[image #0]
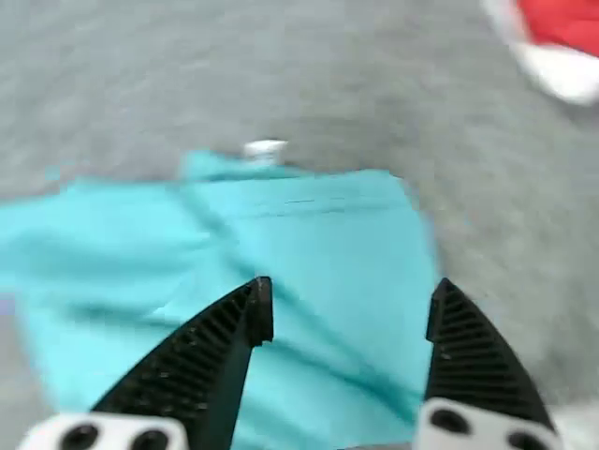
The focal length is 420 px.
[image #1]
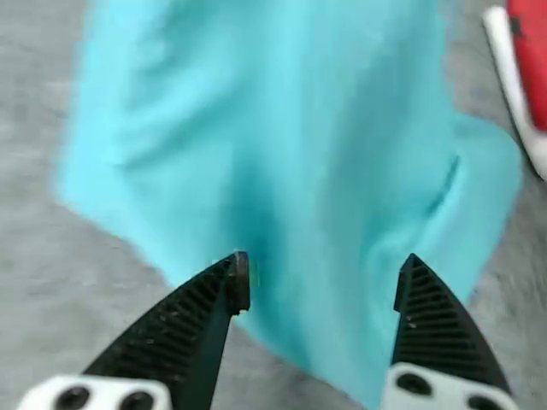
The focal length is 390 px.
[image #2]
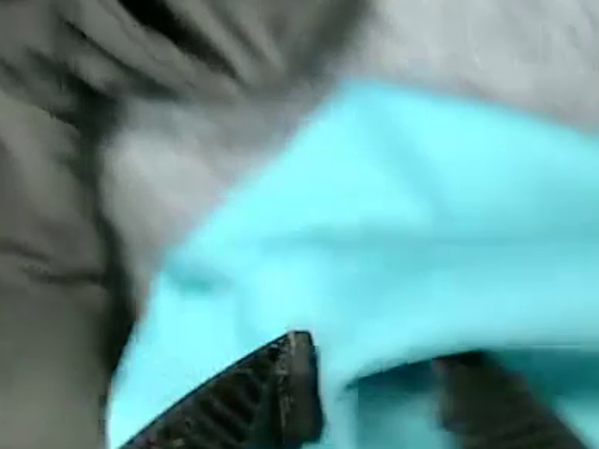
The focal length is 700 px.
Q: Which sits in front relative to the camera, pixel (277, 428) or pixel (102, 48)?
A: Pixel (277, 428)
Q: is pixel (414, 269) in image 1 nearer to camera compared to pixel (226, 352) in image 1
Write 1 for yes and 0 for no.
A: 1
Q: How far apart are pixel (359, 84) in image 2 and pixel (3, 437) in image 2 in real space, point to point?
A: 12.5cm
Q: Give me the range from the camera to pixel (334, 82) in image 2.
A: 18.5cm
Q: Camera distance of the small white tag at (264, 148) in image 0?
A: 26.3cm
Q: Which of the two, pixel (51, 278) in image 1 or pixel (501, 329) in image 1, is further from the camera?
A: Pixel (501, 329) in image 1
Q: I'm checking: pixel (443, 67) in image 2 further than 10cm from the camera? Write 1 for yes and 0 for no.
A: 1
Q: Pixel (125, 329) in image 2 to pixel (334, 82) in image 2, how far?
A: 8.6cm
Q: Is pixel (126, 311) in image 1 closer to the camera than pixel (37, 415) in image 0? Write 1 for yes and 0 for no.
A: 1
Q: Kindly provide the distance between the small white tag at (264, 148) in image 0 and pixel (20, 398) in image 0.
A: 19.4cm
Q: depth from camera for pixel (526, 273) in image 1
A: 25.4cm
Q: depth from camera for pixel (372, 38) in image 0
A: 28.3cm
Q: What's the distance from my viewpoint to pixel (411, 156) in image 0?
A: 27.3cm
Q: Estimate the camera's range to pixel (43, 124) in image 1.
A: 21.3cm
